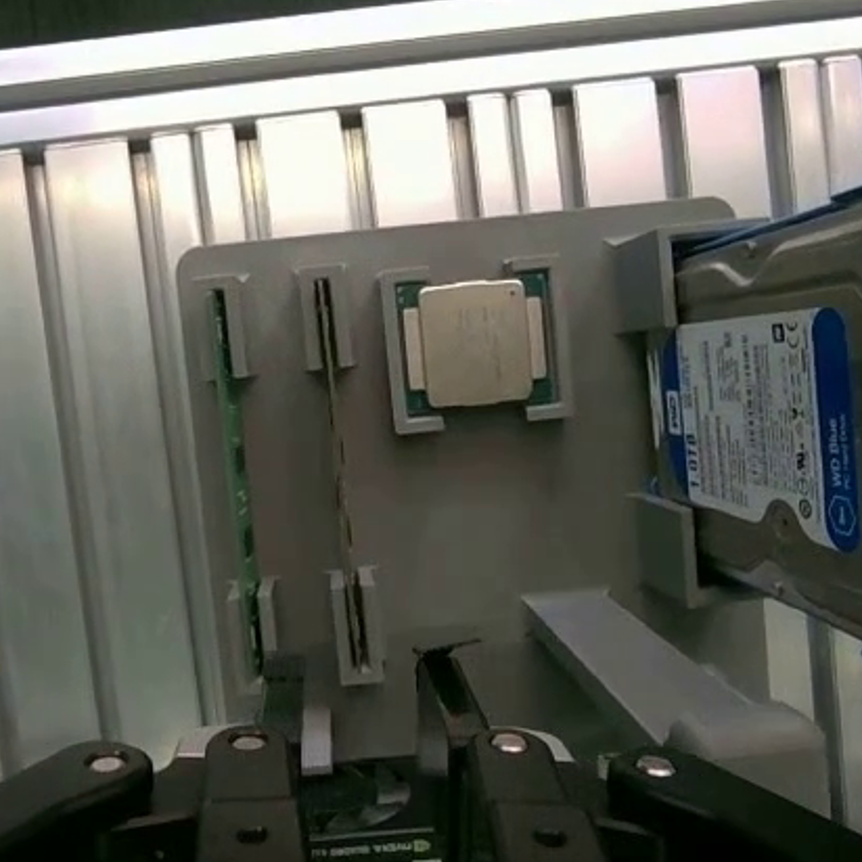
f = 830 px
**Moving the hard drive at pixel (x=810, y=409) only sideways to close the gap with the square silver processor chip at pixel (x=475, y=323), does it go left or right?
[A] left [B] right**
A

**In a horizontally mirrored copy of this shot, the square silver processor chip at pixel (x=475, y=323) sits on which side of the hard drive at pixel (x=810, y=409), right or left?
[A] left [B] right**
B

